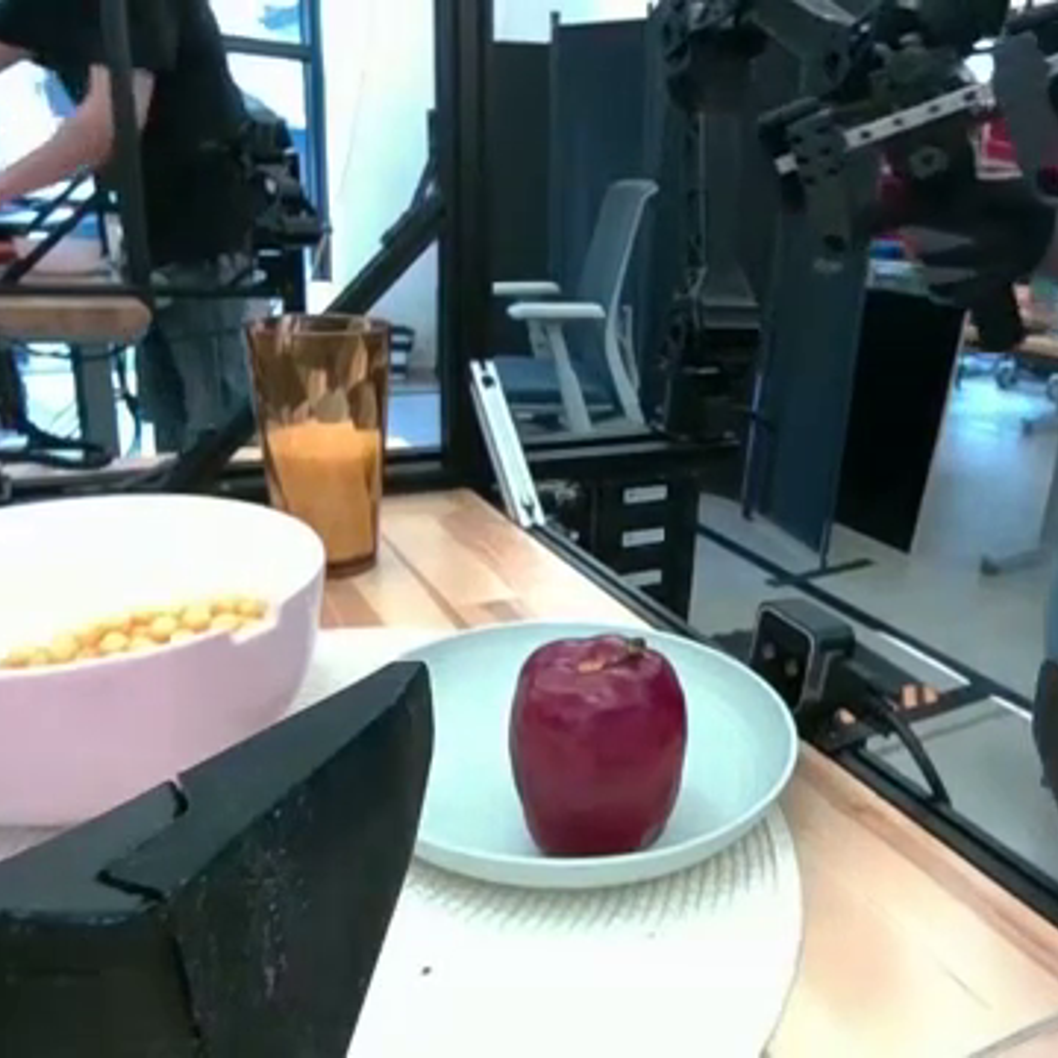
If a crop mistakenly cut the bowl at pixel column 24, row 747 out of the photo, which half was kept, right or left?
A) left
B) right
B
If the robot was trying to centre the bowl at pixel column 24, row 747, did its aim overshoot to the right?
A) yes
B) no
A
